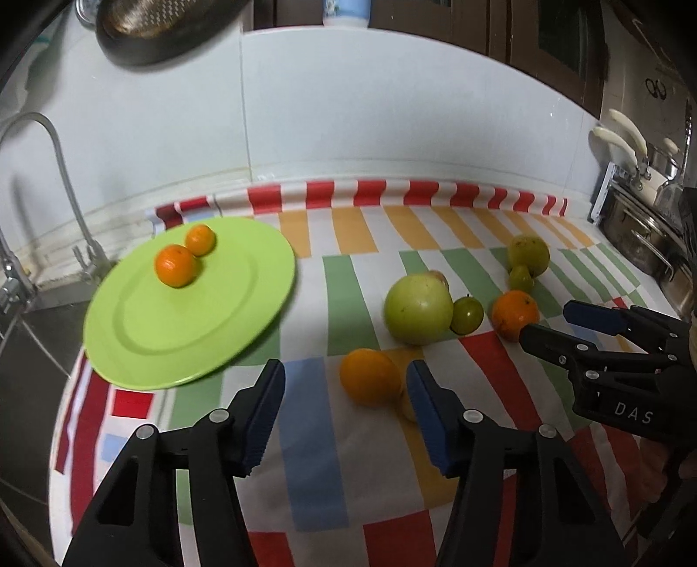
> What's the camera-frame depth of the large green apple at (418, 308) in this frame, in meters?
~0.165 m
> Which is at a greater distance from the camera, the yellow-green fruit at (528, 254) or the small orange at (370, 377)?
the yellow-green fruit
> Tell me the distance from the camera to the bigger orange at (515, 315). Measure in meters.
~0.172 m
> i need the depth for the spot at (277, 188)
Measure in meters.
~0.305 m
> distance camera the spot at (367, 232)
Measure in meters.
~0.297 m
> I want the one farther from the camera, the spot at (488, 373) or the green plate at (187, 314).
the green plate at (187, 314)
